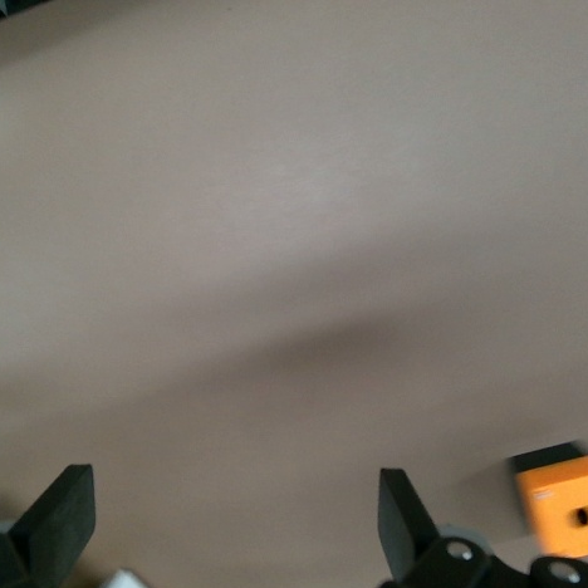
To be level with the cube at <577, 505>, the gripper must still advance 26.2 cm.
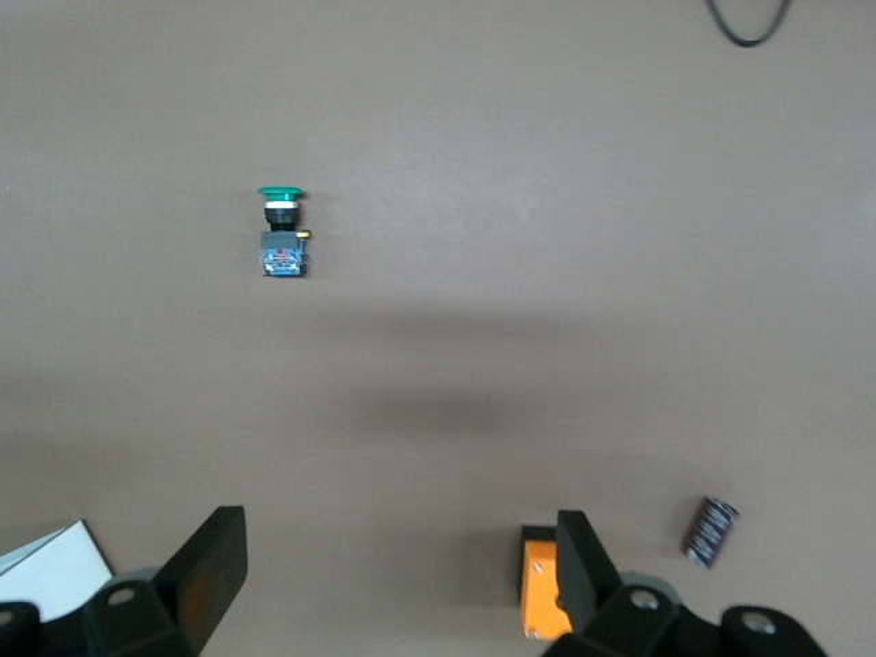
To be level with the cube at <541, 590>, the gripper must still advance 28.9 cm.
